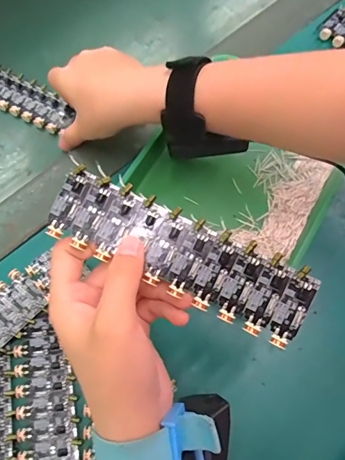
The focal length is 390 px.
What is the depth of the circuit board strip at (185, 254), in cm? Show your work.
Edge pixels: (57, 195), (306, 316)
True span ≈ 15.7 cm
Span in pixels = √((306 - 57)² + (316 - 195)²) = 277 px
Depth = focal length × true span / span in pixels = 390 × 15.7 / 277 = 22.1 cm
